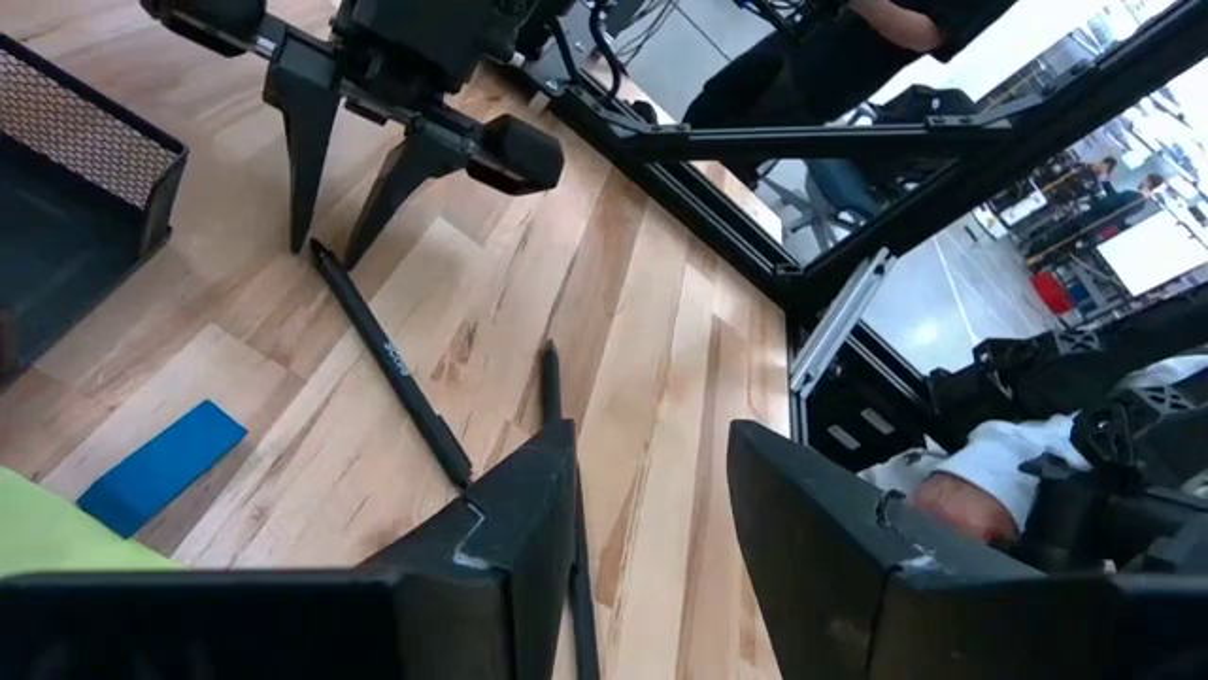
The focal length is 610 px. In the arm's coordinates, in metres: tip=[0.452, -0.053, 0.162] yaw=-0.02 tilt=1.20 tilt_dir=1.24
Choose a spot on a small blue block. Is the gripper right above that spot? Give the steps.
Small blue block: at (136, 490)
Going straight down, the gripper lands at: (333, 668)
Gap right in the image ≈ -0.079 m
Gap up in the image ≈ 0.039 m
Image right, in the arm's axes = (cos(yaw), sin(yaw)) = (cos(-0.02), sin(-0.02)) = (1.000, -0.020)
Image up, in the arm's axes = (-sin(yaw), cos(yaw)) = (0.020, 1.000)
Move = gap right · image right + gap up · image up = -0.079 · (1.000, -0.020) + 0.039 · (0.020, 1.000) = (-0.078, 0.041) m
New position = tip + move = (0.452, -0.053) + (-0.078, 0.041) = (0.374, -0.012) m
Distance to move = √((-0.078)² + 0.041²) = 0.088 m
Lined up (within 0.02 m)? 0.088 ≥ 0.02, so no
